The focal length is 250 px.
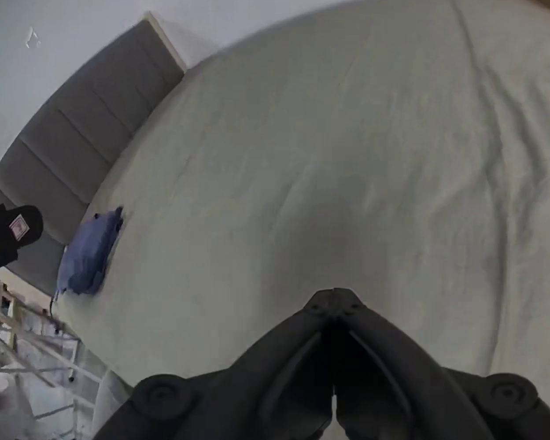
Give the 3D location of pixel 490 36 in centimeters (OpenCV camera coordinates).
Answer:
(37.0, -32.6, 24.1)

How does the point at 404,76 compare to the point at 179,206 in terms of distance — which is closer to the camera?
the point at 404,76

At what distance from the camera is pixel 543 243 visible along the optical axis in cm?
11.7

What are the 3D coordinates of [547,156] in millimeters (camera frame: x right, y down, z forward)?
(261, -55, 134)

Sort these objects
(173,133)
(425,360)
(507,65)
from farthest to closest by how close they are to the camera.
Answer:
(173,133) → (507,65) → (425,360)

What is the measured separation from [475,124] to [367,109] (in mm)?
141

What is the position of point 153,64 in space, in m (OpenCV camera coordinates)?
(-0.581, -0.655, 0.906)

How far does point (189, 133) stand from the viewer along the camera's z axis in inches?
20.57

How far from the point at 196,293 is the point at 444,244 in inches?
10.20

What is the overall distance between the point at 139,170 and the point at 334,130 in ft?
1.649

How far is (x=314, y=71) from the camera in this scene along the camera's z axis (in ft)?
1.346

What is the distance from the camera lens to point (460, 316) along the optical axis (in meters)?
0.138

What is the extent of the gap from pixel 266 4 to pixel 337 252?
1047 millimetres

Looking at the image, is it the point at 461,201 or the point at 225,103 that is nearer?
the point at 461,201

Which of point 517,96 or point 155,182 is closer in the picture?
point 517,96

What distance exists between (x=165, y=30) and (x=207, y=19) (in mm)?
250

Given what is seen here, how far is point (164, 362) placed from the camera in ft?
0.828

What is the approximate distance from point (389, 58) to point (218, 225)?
37.9 cm

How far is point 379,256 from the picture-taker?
195 millimetres

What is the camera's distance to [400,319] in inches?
6.42

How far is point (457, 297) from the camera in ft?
0.479

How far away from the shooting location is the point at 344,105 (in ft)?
1.036

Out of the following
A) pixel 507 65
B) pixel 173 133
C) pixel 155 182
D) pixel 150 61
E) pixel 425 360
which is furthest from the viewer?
pixel 150 61
